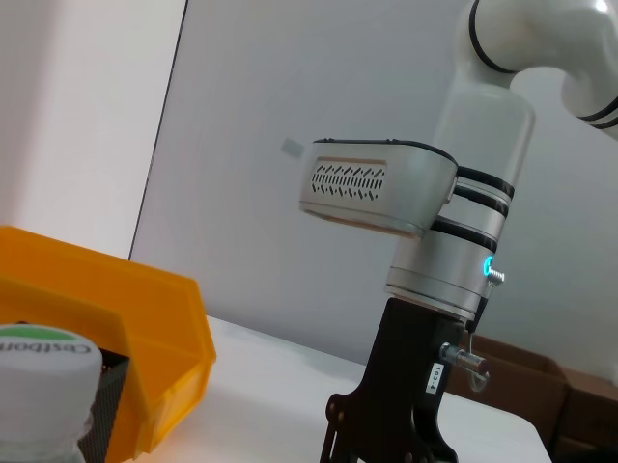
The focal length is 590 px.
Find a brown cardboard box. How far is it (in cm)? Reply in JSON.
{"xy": [589, 420], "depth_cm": 236.4}
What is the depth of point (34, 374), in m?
0.136
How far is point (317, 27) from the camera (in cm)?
81.1
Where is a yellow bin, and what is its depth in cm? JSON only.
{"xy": [140, 313], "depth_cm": 51.0}
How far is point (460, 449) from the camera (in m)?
0.608
